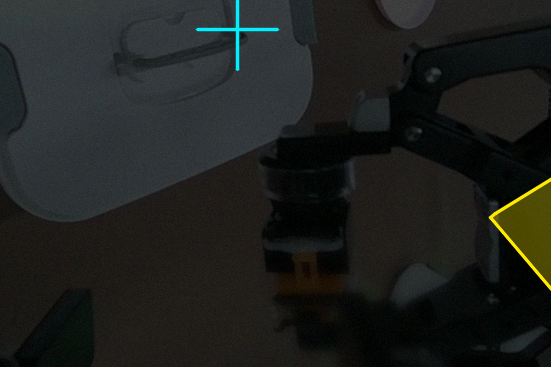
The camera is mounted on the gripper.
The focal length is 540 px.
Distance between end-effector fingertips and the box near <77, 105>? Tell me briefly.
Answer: 283 millimetres, roughly.
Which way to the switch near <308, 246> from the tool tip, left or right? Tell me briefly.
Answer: Right.
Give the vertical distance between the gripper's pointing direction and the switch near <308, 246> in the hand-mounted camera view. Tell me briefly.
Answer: 20 millimetres up.
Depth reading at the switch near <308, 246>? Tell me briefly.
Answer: I'd say 182 millimetres.
